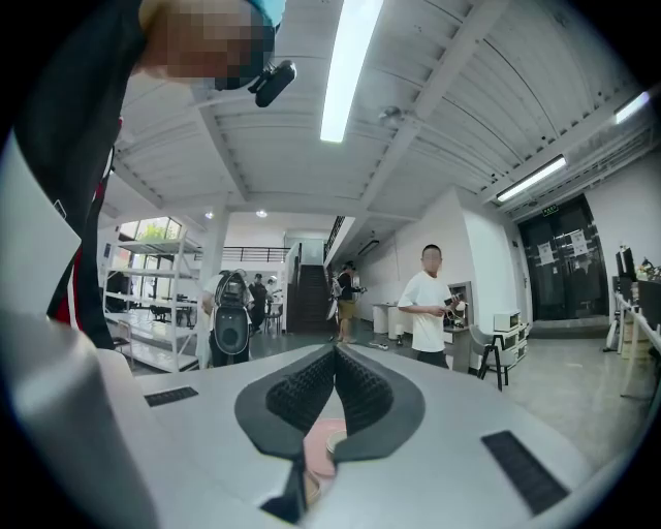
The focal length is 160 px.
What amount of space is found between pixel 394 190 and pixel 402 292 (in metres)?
2.419

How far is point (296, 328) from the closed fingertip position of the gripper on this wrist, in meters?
5.018

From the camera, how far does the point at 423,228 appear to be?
2.964 metres

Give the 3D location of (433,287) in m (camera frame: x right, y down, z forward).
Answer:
(0.845, 0.185, 1.182)

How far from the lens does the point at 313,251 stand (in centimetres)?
632.0

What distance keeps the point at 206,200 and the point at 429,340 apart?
3.911 metres

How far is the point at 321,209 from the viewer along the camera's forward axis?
2714mm

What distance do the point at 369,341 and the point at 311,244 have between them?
4408mm

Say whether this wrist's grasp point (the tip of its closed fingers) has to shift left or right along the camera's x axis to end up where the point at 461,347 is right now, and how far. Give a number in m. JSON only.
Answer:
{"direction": "right", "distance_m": 1.760}

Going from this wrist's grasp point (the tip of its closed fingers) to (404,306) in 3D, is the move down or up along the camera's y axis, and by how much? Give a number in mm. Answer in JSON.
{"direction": "down", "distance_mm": 284}

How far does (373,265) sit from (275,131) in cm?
480.7

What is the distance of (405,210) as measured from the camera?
304.8 centimetres

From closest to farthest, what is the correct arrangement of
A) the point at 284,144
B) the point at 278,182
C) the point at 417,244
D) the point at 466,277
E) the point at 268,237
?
1. the point at 284,144
2. the point at 466,277
3. the point at 278,182
4. the point at 417,244
5. the point at 268,237

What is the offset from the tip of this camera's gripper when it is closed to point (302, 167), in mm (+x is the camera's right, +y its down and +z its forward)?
(-454, -1499, 1945)

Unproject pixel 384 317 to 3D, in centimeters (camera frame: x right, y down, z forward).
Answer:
(135.5, 136.9, 389.3)

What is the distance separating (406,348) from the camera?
250.7cm

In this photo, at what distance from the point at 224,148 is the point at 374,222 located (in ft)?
10.932

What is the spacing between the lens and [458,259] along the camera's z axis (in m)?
2.120

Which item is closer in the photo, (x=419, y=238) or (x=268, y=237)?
(x=419, y=238)

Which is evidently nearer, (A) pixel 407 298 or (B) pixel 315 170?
(A) pixel 407 298

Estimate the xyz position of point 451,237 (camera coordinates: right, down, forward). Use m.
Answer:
(2.008, -0.489, 2.249)

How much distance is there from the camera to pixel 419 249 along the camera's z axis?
10.138ft

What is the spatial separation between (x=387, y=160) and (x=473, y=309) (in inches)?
93.60

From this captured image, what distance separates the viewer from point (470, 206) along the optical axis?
6.926 feet

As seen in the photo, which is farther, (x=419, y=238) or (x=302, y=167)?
(x=419, y=238)

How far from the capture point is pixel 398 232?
394.3 cm

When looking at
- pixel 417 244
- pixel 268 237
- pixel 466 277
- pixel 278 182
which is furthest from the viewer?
pixel 268 237
